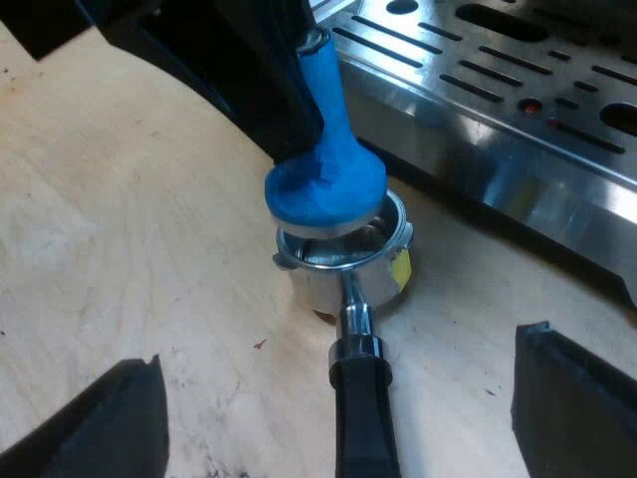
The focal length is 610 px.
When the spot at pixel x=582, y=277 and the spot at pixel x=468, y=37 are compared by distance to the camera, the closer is the spot at pixel x=582, y=277.
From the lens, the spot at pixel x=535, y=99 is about 28.6 cm away.
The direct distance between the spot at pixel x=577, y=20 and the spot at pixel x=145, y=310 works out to 27.0 cm.
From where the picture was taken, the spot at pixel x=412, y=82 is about 30.7 cm away.
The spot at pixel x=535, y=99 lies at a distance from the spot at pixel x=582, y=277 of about 8.6 cm.
